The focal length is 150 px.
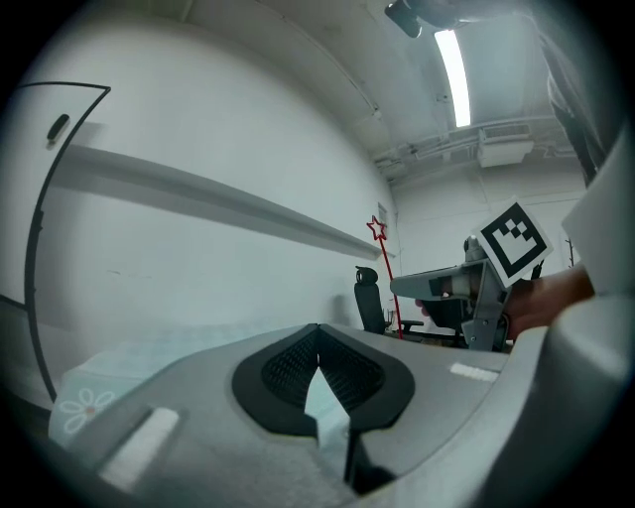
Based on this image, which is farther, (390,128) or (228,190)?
(390,128)

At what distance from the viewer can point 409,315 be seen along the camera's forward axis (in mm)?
2485

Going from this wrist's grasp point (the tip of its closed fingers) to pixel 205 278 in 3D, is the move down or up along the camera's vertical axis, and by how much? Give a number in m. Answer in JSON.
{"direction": "down", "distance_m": 0.095}

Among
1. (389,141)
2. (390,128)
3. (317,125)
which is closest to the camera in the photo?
(317,125)

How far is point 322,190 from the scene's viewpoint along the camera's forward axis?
1.306 metres

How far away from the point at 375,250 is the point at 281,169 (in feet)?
6.112

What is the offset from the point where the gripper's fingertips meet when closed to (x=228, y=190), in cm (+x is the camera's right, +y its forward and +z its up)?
(-52.6, 64.6, 40.7)

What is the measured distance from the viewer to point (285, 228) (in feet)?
3.849

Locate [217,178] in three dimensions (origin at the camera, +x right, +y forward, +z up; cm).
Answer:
(-53.2, 66.0, 39.3)

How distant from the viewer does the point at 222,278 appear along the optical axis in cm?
79.3

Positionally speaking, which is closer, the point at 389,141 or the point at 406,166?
the point at 389,141

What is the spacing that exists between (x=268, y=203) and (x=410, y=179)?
3.293 m

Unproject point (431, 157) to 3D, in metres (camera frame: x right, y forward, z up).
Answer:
(2.279, 2.296, 1.919)

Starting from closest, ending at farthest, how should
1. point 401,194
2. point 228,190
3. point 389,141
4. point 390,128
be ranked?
point 228,190 → point 390,128 → point 389,141 → point 401,194

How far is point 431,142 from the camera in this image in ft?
6.291

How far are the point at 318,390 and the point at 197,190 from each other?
1.699m

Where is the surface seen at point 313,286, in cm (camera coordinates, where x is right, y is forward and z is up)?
(-4.7, 133.5, -31.1)

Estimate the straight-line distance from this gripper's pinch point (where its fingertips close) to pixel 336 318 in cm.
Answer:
159.1

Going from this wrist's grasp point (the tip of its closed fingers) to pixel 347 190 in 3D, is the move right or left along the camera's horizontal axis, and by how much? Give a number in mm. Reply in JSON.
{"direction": "right", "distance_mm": 333}

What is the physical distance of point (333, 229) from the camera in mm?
1426

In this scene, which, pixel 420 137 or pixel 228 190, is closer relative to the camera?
pixel 228 190

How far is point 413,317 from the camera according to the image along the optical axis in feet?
7.954

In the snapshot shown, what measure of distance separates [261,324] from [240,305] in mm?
210

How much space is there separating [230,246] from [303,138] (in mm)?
1131

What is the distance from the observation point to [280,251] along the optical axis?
1119mm

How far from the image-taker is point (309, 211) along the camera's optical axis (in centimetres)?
115.2

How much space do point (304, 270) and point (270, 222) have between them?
0.488m
